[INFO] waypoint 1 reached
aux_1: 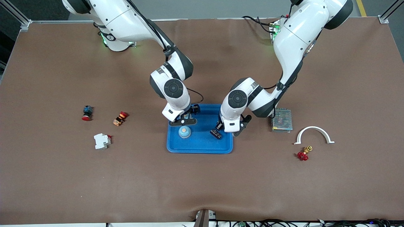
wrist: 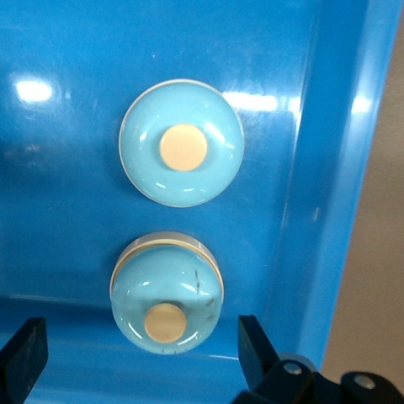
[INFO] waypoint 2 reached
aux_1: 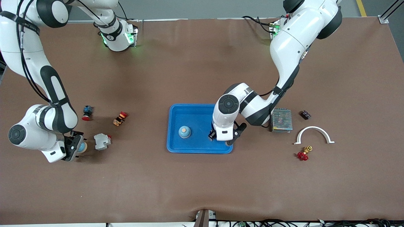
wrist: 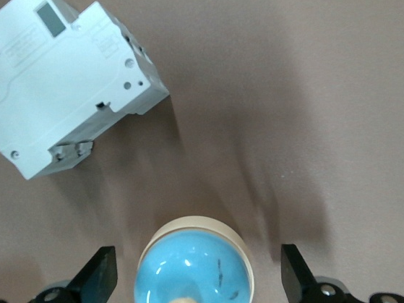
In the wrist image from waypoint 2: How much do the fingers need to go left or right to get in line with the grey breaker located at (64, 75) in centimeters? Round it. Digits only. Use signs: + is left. 6
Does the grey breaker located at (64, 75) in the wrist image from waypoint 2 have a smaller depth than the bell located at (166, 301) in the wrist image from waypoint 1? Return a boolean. True
